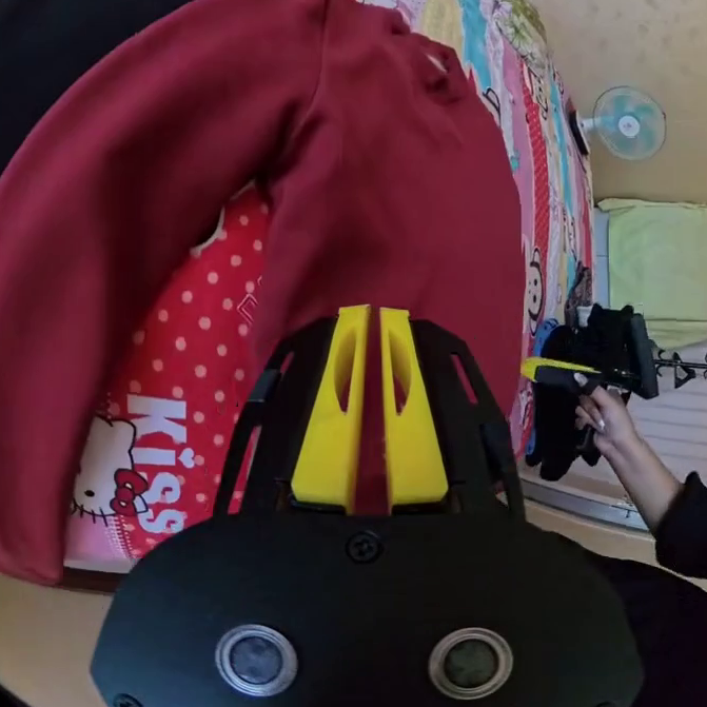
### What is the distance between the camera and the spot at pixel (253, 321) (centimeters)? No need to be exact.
About 27 cm from the camera.

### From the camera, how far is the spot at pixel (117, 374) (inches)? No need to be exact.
It's roughly 8 in from the lens.

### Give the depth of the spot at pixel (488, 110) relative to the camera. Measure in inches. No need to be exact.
The depth is 19 in.

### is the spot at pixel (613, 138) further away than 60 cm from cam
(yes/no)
Yes

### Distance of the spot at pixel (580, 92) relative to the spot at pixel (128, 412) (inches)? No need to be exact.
90 in or so.

